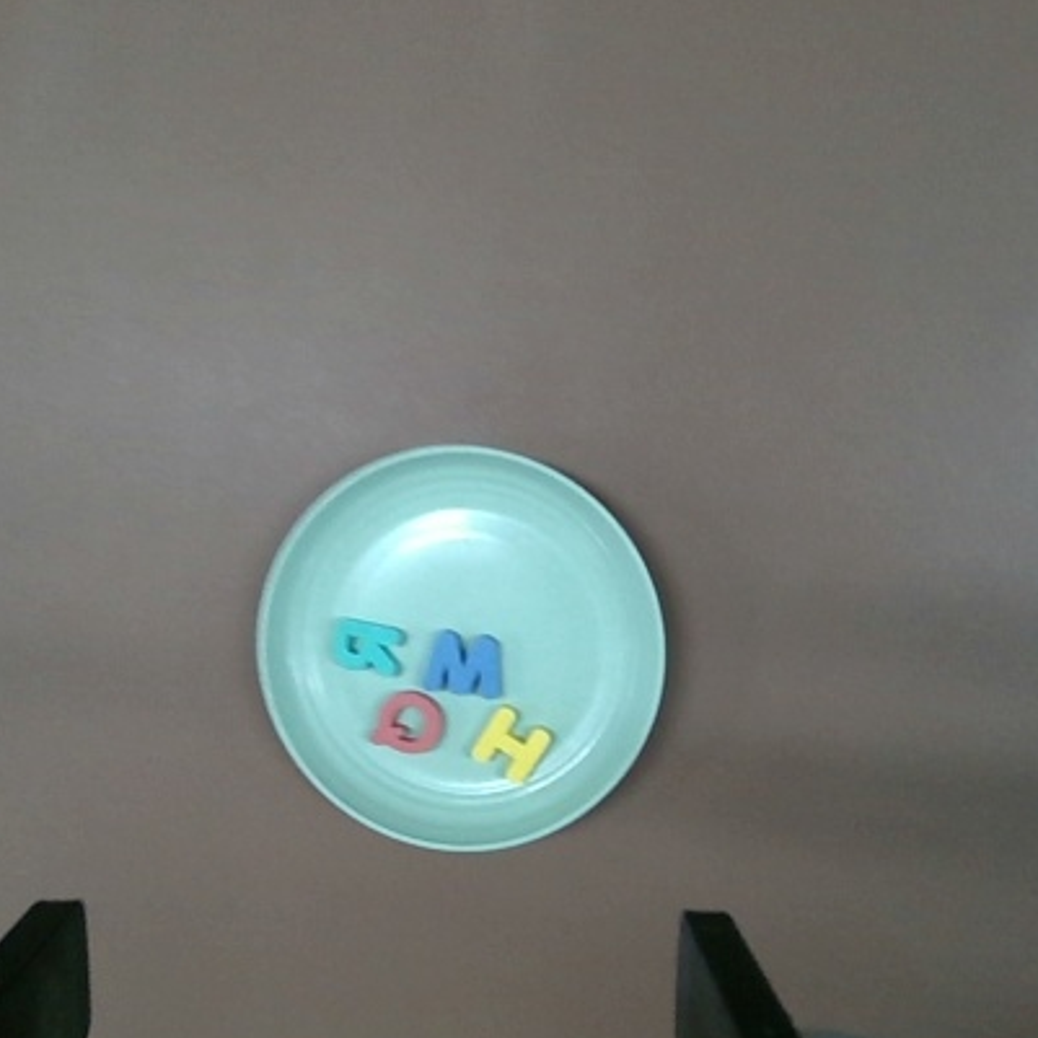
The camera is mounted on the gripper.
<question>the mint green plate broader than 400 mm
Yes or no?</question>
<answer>No</answer>
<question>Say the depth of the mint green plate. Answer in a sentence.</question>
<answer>From the viewpoint of this photo, the mint green plate is 505 mm away.</answer>
